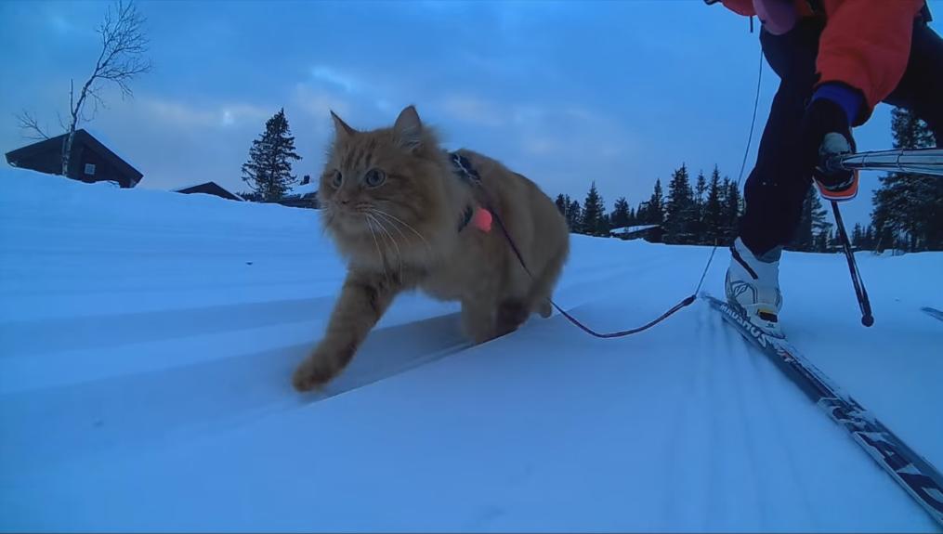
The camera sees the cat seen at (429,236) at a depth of 34.8 inches.
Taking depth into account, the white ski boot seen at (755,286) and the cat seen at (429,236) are 24.9 inches apart.
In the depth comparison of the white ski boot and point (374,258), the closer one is point (374,258).
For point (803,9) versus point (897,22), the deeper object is point (803,9).
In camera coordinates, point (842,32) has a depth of 35.5 inches.
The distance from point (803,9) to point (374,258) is 38.5 inches.
